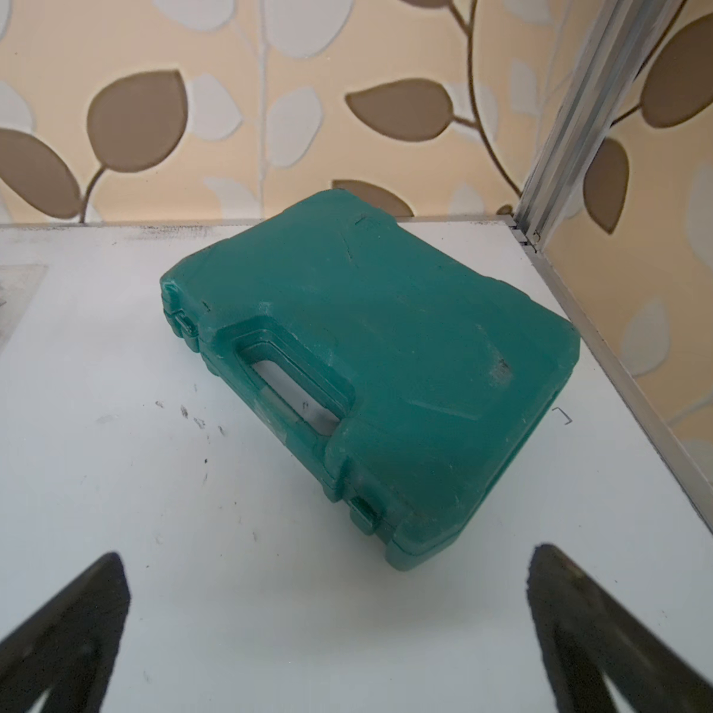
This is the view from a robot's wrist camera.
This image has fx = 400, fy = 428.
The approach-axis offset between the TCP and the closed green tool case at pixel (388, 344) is 161 millimetres.
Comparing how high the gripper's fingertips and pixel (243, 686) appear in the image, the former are higher.
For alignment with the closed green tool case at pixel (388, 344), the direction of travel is right.
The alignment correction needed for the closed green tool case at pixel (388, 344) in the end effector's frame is 40 millimetres to the right and 20 millimetres down.
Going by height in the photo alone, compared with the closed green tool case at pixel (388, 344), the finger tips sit lower.
